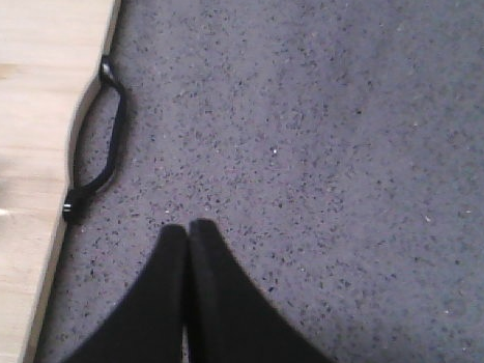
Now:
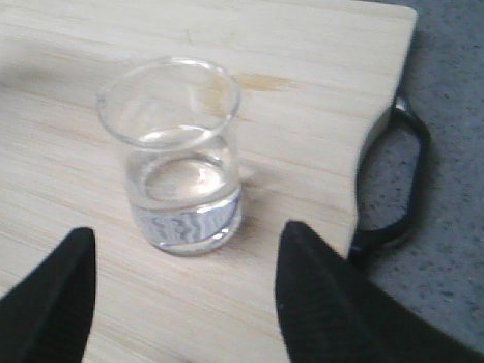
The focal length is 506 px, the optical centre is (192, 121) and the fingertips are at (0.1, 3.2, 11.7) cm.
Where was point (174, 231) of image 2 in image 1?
out of view
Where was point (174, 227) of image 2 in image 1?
out of view
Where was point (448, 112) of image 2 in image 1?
[146, 64]
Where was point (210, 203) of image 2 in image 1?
out of view
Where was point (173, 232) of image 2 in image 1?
out of view
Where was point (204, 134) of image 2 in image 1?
out of view
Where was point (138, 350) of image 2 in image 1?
out of view
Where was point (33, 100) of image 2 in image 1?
out of view
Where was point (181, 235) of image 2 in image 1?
out of view
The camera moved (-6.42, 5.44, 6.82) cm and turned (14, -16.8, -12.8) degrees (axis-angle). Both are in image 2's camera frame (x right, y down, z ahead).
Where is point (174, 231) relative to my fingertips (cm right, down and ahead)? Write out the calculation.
Match in image 1: out of view, so can't triangulate
Depth ≈ 18.8 cm
Right of the camera = (x - centre x) × depth / focal length = (174 - 192) × 18.8 / 506 = -0.7 cm
Down from the camera = (y - centre y) × depth / focal length = (231 - 121) × 18.8 / 506 = 4.1 cm
Offset = (right, down, depth) - fingertips = (-0.7, 4.1, 18.8) - (0.1, 3.2, 11.7) = (-0.8, 0.9, 7.1) cm
Would the fingertips close on that exact spot? no
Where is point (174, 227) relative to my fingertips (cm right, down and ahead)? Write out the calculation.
Match in image 1: out of view, so can't triangulate
Depth ≈ 18.8 cm
Right of the camera = (x - centre x) × depth / focal length = (174 - 192) × 18.8 / 506 = -0.7 cm
Down from the camera = (y - centre y) × depth / focal length = (227 - 121) × 18.8 / 506 = 3.9 cm
Offset = (right, down, depth) - fingertips = (-0.7, 3.9, 18.8) - (0.1, 3.2, 11.7) = (-0.8, 0.7, 7.1) cm
Would the fingertips close on that exact spot? no
